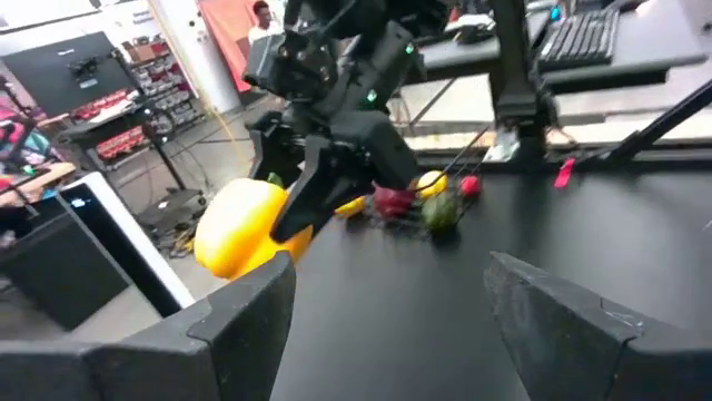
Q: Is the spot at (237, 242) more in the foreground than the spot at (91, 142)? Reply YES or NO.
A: YES.
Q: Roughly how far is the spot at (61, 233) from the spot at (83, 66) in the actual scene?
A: I get 1.19 m.
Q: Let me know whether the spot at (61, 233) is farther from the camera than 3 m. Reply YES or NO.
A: NO.
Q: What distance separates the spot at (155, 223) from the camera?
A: 3.14 m from the camera.
